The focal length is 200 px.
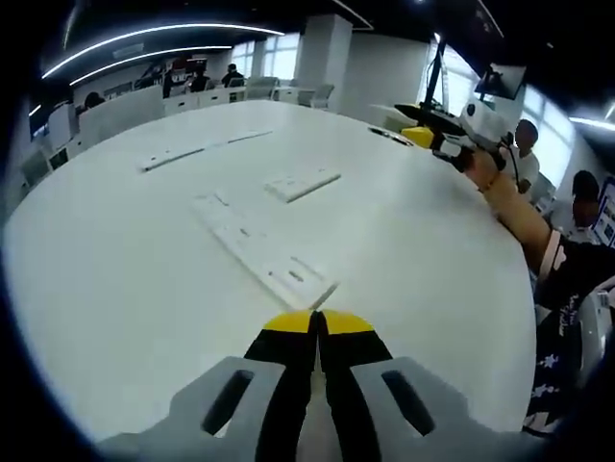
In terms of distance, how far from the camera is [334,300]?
13.7 centimetres

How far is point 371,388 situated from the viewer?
0.051 m

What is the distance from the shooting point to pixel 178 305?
0.113 metres

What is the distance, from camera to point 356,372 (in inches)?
2.34

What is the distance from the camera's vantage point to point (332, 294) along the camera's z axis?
0.142 m

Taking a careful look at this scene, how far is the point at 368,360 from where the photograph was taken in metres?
0.067

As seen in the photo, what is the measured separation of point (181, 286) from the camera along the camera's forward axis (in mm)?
125

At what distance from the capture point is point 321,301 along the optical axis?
0.134 m

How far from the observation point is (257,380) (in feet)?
0.176
